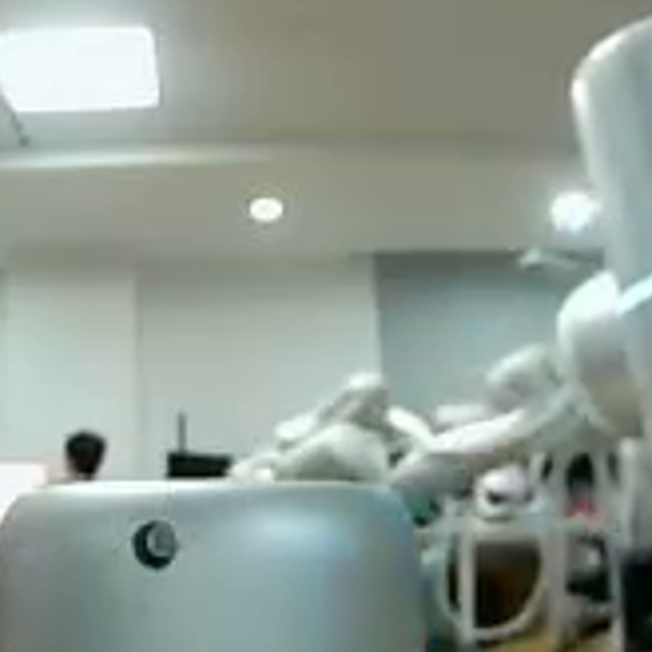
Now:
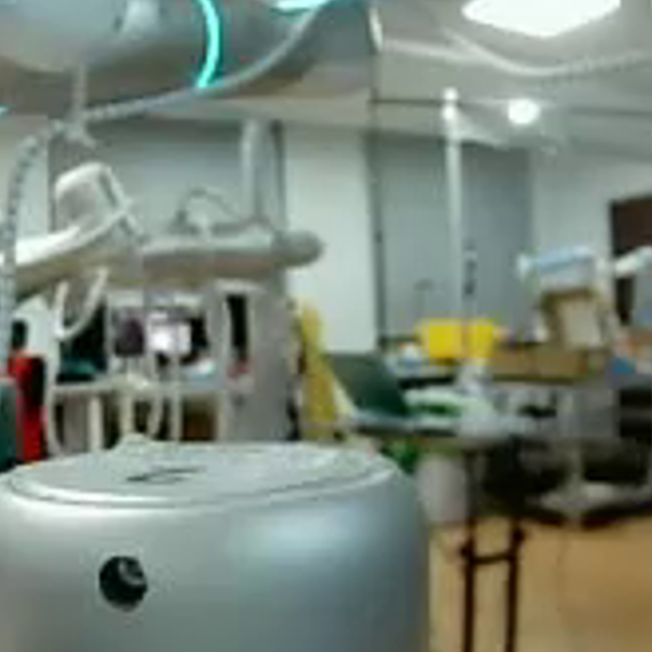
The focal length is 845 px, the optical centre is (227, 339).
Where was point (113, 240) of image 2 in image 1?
[562, 425]
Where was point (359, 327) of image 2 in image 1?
out of view
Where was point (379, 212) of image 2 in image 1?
out of view
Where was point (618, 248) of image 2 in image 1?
out of view
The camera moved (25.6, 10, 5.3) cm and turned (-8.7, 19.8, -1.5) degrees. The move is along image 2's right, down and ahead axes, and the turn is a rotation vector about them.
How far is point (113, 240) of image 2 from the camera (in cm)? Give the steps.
Same point in image 1: (562, 425)
Lens distortion: too large to triangulate
Estimated depth: about 142.3 cm
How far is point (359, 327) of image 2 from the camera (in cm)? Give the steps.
Same point in image 1: out of view, so can't triangulate
Estimated depth: about 471.0 cm
